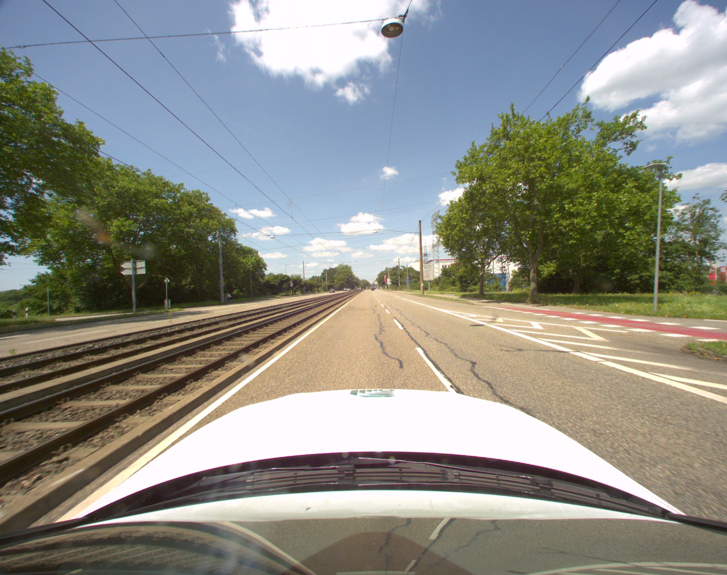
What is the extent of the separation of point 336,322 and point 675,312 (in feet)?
47.8

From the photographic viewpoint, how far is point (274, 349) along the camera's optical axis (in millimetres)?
6440

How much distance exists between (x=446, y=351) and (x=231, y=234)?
48141 mm

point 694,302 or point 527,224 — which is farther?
point 527,224

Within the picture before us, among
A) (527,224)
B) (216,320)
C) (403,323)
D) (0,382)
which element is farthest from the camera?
(527,224)

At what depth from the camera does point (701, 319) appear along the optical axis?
10171 mm

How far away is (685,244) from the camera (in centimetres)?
3102

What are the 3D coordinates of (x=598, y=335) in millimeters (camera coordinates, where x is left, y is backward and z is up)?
(-6672, -7887, -1415)

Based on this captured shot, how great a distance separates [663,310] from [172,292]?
51754 mm

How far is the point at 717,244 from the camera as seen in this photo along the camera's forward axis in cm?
2655

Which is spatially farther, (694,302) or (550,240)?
(550,240)

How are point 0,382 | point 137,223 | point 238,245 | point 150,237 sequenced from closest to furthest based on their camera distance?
1. point 0,382
2. point 150,237
3. point 137,223
4. point 238,245

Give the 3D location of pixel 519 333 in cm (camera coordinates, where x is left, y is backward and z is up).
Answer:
(-462, -834, -145)

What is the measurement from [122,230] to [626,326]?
1564 inches

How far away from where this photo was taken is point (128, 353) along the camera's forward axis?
8.06 meters

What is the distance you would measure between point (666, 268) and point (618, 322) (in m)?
35.3

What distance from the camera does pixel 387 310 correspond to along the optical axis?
17888 mm

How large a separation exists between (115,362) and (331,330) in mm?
5808

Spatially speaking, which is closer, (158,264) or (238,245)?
(158,264)

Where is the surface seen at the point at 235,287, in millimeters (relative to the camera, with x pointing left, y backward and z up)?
(28563, -58479, -385)

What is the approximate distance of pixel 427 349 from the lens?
6.52 m

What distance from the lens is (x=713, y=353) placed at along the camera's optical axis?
18.2 feet

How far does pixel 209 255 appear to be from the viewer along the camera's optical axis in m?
43.7
